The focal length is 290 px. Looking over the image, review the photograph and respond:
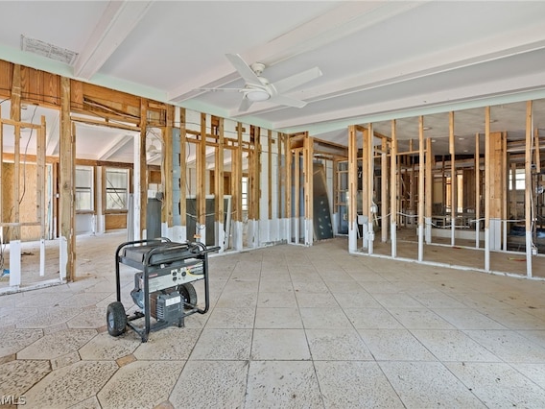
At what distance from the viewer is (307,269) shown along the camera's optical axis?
16.0ft

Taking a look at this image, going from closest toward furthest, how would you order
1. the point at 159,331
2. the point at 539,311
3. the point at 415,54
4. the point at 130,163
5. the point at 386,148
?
the point at 159,331, the point at 539,311, the point at 415,54, the point at 386,148, the point at 130,163

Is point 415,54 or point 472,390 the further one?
point 415,54

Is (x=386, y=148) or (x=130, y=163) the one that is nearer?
(x=386, y=148)

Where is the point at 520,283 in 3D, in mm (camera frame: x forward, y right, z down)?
(4128, 3472, 1110)

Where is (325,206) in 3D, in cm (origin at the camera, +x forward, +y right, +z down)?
(849, 155, 7)

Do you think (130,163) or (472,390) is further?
(130,163)

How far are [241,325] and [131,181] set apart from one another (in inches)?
377

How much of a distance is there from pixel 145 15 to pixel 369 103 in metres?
4.10

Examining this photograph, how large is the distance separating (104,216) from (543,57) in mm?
11389

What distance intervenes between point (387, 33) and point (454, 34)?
2.52 feet

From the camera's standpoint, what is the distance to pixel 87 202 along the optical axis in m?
9.71

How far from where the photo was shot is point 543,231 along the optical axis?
892 cm

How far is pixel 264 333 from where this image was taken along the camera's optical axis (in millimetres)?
2571

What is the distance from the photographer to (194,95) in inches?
183

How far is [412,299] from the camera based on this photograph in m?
3.48

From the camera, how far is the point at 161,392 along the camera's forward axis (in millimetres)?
1787

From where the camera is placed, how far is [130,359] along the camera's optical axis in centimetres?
214

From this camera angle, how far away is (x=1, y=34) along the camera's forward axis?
3150 millimetres

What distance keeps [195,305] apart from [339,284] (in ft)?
6.70

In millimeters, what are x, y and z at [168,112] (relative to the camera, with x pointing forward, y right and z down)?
(5112, -1881, -1649)

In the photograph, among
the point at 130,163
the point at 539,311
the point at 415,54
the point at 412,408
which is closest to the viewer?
the point at 412,408

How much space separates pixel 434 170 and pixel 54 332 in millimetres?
11571
